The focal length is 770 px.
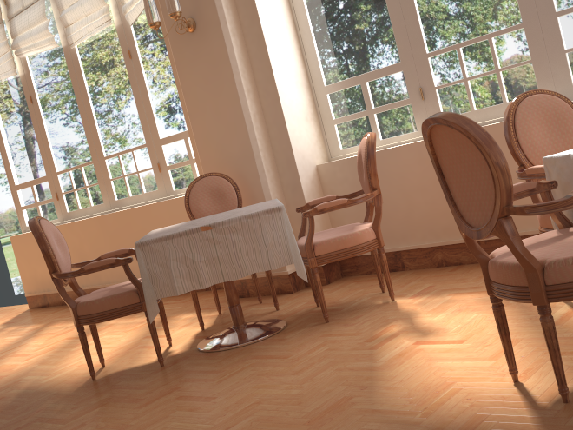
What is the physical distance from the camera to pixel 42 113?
762 cm

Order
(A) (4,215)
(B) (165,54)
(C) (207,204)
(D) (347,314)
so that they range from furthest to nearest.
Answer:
1. (A) (4,215)
2. (B) (165,54)
3. (C) (207,204)
4. (D) (347,314)

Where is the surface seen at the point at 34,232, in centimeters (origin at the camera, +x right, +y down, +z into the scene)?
(-134, 9, 409)

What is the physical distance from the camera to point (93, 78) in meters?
6.97

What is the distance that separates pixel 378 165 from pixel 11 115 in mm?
4648

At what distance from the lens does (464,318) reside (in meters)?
3.52

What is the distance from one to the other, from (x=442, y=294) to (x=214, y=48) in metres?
2.33

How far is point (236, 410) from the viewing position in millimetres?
3037

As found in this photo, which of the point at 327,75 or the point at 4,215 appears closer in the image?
the point at 327,75

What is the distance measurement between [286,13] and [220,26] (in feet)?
1.64

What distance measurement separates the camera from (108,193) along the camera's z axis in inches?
283

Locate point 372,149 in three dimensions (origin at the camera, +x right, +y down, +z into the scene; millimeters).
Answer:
(467, -353, 4150)

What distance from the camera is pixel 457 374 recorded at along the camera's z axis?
9.16 feet

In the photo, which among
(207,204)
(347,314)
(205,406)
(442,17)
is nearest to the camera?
(205,406)

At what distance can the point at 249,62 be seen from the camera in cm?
522

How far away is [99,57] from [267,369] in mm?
4255

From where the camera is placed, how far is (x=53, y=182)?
25.4ft

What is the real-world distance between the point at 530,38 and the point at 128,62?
3.57m

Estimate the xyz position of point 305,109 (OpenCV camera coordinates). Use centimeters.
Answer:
(13, -73, 530)

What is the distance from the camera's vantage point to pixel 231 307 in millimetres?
4287

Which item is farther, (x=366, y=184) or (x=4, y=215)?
(x=4, y=215)

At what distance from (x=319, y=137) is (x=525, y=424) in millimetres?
3375

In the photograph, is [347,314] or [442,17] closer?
[347,314]
